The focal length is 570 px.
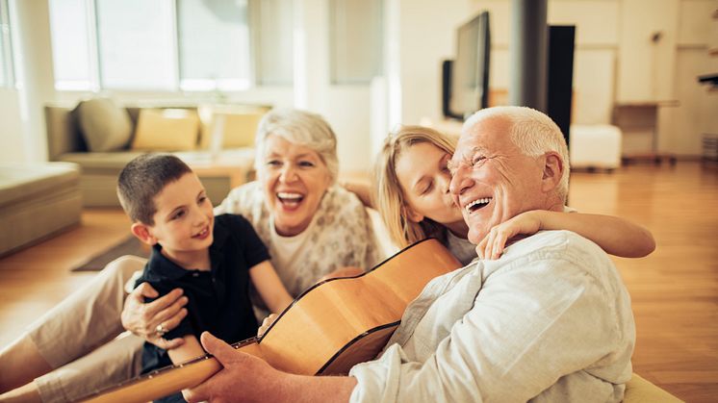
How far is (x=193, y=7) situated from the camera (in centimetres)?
847

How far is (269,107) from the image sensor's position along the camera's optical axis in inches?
282

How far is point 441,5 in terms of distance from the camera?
22.0 feet

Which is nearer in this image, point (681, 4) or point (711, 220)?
point (711, 220)

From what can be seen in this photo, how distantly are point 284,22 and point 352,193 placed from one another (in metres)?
7.13

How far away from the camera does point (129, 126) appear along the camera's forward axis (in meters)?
6.45

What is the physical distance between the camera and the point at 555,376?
835 mm

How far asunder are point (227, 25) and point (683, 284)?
724 centimetres

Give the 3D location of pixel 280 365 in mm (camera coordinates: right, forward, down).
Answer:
(-148, 1076, 308)

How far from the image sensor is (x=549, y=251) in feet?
2.85

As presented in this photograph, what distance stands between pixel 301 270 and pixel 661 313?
6.06 feet

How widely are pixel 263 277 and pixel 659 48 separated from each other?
959 cm

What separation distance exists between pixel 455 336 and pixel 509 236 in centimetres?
19

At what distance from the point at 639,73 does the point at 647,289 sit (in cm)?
747

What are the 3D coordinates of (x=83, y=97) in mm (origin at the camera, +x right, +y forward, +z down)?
(-3996, 8289, -1507)

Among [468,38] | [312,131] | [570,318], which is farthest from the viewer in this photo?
[468,38]

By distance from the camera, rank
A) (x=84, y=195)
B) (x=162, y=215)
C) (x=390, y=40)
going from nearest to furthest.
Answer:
1. (x=162, y=215)
2. (x=84, y=195)
3. (x=390, y=40)

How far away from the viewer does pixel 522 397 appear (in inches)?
32.9

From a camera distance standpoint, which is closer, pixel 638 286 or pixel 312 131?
pixel 312 131

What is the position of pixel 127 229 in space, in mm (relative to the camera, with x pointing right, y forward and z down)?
(-1908, 4715, 230)

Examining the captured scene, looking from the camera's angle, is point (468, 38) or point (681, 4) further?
point (681, 4)

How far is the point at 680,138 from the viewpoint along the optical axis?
9719 millimetres

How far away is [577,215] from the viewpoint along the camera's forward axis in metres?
1.02
